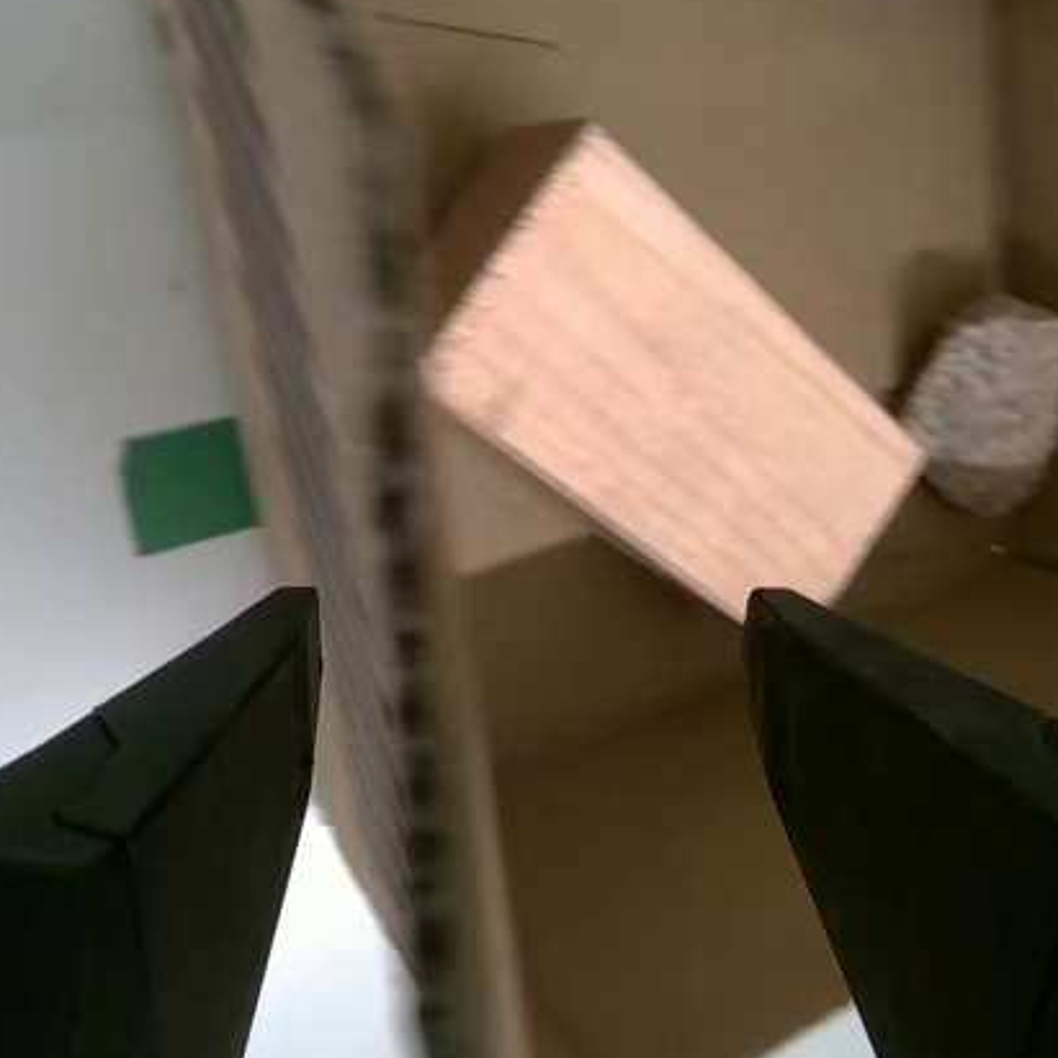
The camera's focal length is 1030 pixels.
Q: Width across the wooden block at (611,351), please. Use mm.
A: ~63mm
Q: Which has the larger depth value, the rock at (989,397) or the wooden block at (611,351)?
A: the rock
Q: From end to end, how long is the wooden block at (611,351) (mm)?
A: ~133mm
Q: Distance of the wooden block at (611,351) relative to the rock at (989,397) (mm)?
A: ~142mm
